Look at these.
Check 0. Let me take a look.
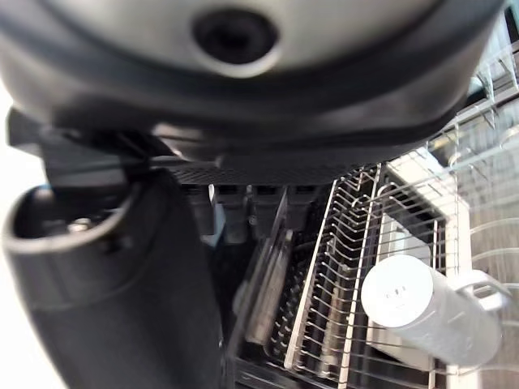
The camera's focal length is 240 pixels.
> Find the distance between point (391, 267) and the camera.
~25.1 cm
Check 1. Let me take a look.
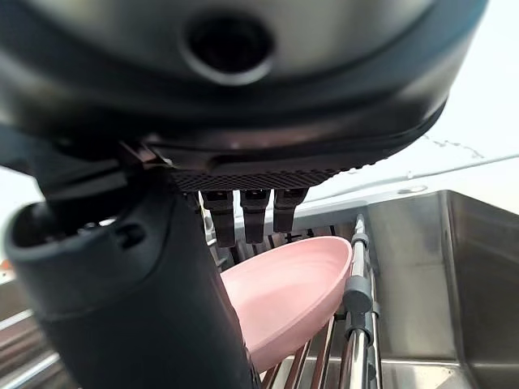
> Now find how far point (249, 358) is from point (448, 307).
~30.6 cm
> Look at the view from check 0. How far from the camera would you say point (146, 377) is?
~6.4 cm
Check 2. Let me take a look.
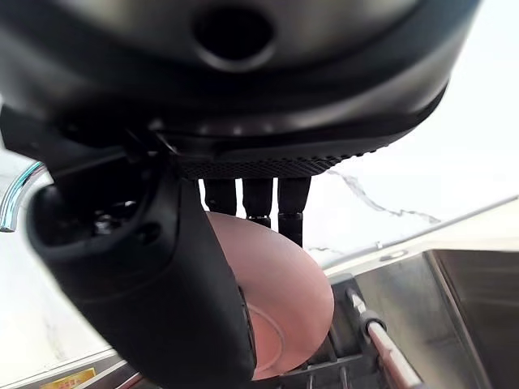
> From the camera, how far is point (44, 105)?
~4.6 cm
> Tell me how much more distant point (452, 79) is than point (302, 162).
~30.4 cm
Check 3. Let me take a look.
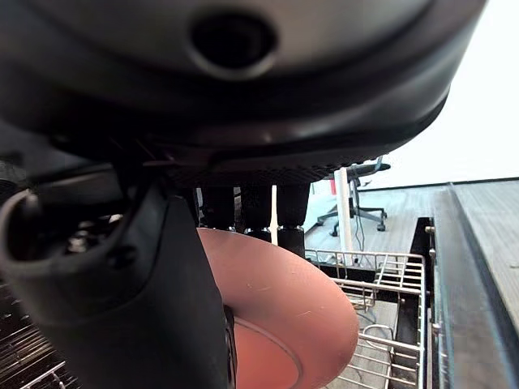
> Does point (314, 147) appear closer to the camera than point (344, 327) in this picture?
yes
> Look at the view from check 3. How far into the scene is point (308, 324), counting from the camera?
~12.6 cm
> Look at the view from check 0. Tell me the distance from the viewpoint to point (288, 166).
~7.2 cm
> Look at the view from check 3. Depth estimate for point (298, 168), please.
~7.6 cm
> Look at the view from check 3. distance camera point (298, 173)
~8.0 cm
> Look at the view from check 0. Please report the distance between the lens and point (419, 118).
~5.6 cm
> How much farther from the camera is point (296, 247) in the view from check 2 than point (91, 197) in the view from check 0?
6.0 cm
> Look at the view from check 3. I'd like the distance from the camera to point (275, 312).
~12.0 cm
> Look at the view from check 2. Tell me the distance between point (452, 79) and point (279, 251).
~45.6 cm
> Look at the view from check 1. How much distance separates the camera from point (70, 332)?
~5.2 cm
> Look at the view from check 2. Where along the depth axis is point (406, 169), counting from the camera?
~40.5 cm
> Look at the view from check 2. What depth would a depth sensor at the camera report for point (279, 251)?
~11.5 cm
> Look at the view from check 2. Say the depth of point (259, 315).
~12.3 cm
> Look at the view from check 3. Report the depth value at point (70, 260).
~4.6 cm
